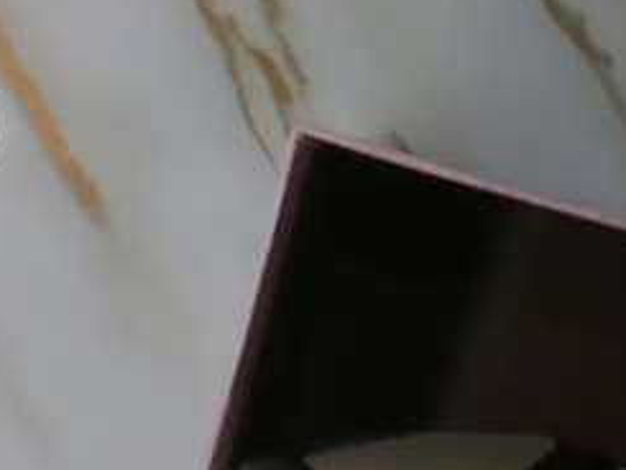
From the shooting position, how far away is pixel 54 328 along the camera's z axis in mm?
328

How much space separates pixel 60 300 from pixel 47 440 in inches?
1.49

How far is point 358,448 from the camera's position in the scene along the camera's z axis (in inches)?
10.74

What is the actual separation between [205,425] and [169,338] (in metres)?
0.025

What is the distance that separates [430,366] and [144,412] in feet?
0.258

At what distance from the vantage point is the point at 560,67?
0.303 meters

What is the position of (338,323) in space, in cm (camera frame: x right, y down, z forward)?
(0.7, 2.3, 31.0)

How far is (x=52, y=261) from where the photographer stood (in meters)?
0.328

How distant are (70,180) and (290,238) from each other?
0.084 m

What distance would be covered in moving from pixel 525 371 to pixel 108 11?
0.150 meters

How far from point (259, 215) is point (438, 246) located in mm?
50

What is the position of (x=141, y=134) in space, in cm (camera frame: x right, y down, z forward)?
(-4.7, -2.8, 32.3)

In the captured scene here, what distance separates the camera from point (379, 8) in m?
0.312

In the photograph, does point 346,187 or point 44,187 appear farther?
point 44,187

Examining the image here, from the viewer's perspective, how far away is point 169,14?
32.1 cm

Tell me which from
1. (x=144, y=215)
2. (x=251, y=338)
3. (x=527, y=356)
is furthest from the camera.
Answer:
(x=144, y=215)

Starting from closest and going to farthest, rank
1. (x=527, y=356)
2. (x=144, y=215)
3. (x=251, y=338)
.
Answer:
1. (x=251, y=338)
2. (x=527, y=356)
3. (x=144, y=215)

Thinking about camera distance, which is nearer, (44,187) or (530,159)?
(530,159)

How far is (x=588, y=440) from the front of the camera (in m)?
0.299

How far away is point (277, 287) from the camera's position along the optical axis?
0.907ft

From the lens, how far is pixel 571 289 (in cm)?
30.0

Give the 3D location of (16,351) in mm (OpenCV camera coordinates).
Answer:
(-80, 31, 330)

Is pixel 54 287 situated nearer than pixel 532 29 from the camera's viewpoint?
No
